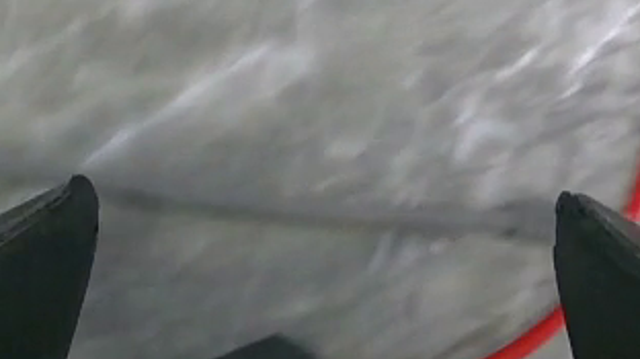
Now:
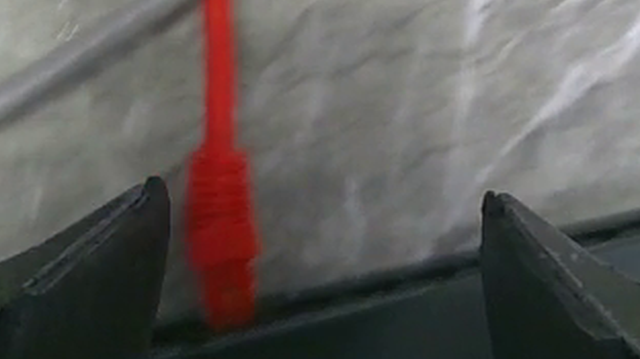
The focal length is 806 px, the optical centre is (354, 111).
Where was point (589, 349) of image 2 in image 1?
on the gripper
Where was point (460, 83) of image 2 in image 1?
out of view
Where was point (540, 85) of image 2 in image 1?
out of view
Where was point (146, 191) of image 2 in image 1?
on the gripper
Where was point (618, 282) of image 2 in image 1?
on the gripper
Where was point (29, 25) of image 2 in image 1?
out of view
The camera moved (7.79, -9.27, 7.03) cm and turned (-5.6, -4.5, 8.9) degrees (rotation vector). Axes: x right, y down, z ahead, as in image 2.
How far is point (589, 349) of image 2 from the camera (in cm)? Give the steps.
In image 1: it moves with the camera, so can't triangulate
Depth by eye ≈ 8.3 cm
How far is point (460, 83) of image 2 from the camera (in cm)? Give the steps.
In image 1: out of view, so can't triangulate
Depth by eye ≈ 19.0 cm
